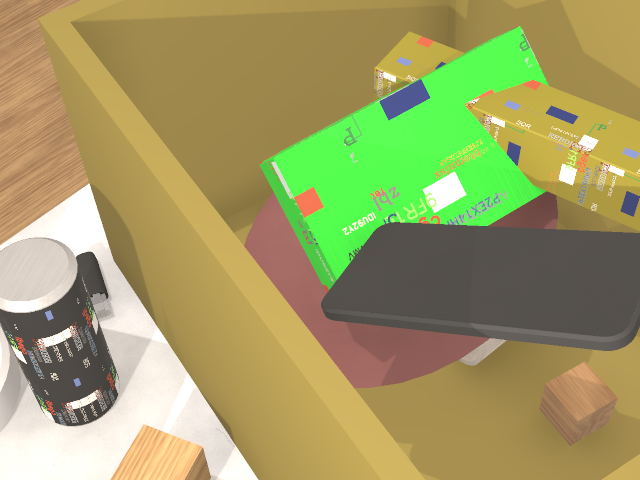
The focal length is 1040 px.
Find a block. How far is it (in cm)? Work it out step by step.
Pixel: (577, 403)
Endpoints: (557, 377), (599, 428)
Size in pixels = √((599 − 557)² + (428 − 377)²) = 66 px
Physical size ≈ 4.2 cm
Depth = focal length × physical size ÷ size in pixels = 1040 × 4.2 ÷ 66 = 66.2 cm
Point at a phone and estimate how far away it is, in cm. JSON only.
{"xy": [495, 284], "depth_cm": 49.3}
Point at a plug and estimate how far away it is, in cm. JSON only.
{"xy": [94, 283], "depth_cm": 72.4}
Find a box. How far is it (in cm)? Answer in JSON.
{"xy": [406, 159], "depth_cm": 57.7}
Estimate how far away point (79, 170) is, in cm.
183.6
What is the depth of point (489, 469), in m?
0.632
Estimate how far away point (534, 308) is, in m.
0.469
